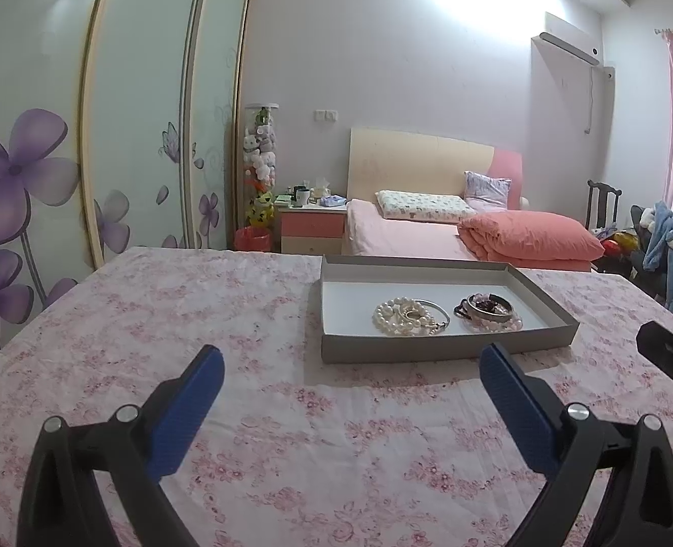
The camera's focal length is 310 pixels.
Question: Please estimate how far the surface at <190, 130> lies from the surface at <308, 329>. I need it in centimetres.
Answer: 145.9 cm

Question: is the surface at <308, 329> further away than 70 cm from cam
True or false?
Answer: false

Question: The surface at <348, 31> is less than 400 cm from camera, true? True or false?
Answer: true

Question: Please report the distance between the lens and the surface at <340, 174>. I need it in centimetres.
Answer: Around 229.8 cm.

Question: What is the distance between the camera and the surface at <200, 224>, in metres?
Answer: 1.698 m, roughly.

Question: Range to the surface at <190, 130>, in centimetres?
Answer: The surface at <190, 130> sits about 134.4 cm away.

